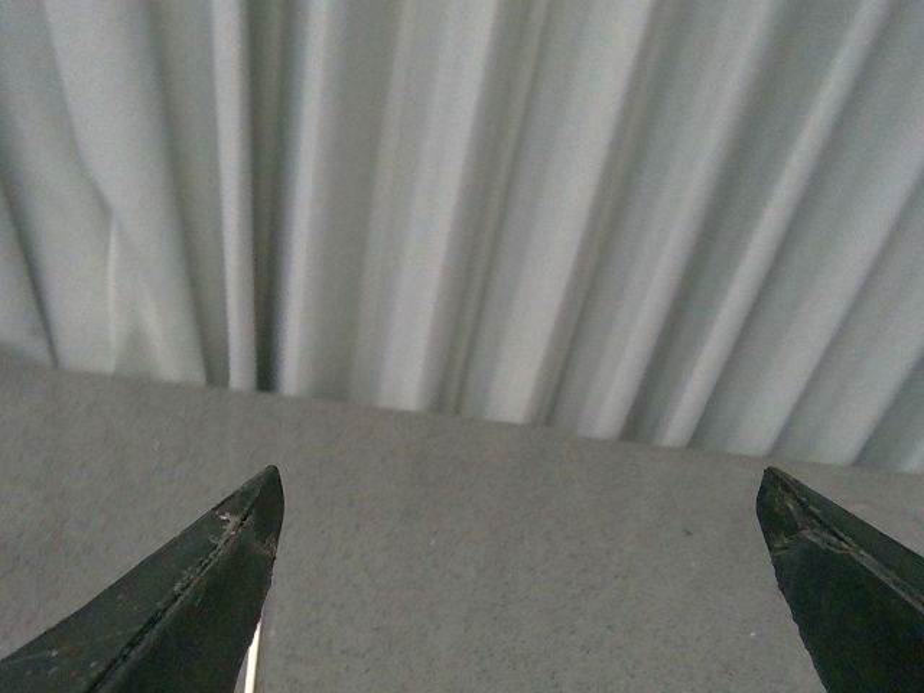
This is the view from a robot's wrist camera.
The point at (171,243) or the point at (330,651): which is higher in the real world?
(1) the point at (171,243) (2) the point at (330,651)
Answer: 1
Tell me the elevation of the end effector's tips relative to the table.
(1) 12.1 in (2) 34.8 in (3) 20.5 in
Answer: 1
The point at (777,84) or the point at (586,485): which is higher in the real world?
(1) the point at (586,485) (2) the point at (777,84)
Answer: 2
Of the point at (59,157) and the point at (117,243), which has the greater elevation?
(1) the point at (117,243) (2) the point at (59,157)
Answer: 2
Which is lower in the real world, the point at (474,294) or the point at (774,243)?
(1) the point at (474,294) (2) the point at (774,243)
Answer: 1
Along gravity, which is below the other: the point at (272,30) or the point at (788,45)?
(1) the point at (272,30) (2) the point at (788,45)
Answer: 1
